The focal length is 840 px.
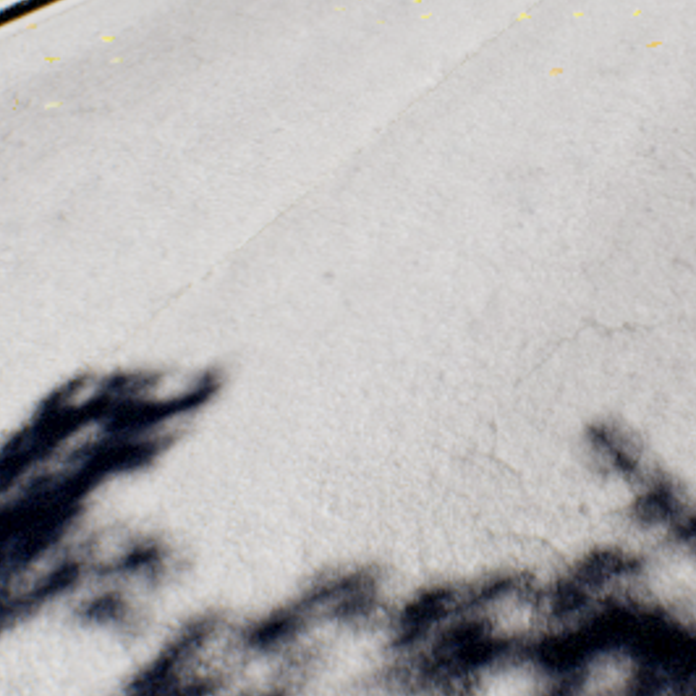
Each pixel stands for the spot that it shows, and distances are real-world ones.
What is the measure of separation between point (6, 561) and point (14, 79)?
4.49 m

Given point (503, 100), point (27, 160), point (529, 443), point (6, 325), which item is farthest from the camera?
point (27, 160)

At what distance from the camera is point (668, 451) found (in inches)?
124

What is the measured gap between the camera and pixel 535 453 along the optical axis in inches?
130

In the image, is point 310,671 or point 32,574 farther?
point 32,574

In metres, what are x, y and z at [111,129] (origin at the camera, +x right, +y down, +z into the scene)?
(-1.54, -1.50, 5.94)

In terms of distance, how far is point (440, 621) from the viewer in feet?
9.80

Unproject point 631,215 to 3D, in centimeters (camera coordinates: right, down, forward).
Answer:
(147, -67, 412)

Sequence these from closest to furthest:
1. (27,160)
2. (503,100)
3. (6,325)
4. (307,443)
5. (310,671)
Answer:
(310,671), (307,443), (6,325), (503,100), (27,160)

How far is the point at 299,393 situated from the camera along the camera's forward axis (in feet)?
12.6

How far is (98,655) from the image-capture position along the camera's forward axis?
326cm

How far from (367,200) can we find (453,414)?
1.65 metres

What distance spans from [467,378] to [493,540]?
0.76 metres

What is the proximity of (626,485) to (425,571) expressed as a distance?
779 millimetres

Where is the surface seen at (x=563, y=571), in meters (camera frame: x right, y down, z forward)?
(0.76, 0.75, 2.97)

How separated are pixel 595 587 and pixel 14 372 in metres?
2.82

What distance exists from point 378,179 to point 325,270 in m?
0.79

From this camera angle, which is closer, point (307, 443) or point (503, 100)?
point (307, 443)

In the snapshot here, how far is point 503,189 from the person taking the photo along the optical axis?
4521 mm

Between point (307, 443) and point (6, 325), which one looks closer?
point (307, 443)

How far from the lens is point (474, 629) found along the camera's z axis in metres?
2.93

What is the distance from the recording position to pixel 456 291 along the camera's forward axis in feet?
13.3

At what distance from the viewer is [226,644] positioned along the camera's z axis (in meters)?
3.15
